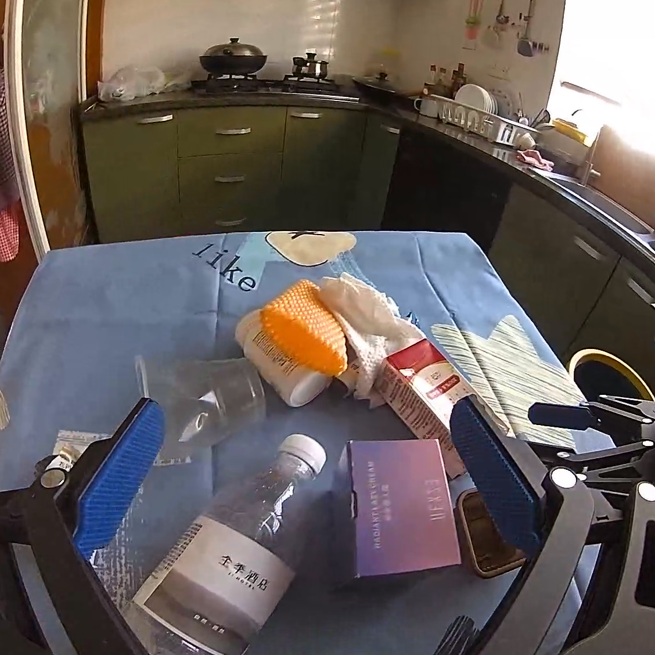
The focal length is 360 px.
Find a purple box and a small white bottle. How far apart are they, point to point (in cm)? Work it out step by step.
Purple box: at (398, 508), depth ≈ 15.1 cm
Small white bottle: at (282, 364), depth ≈ 26.3 cm
Difference across the image ≈ 8.4 cm
Depth difference = 26.3 - 15.1 = 11.2 cm
Straight-line distance = √(difference across the image² + depth difference²) = √(8.4² + 11.2²) = 14.0 cm
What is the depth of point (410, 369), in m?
0.27
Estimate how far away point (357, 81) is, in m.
1.55
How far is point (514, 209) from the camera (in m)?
0.88
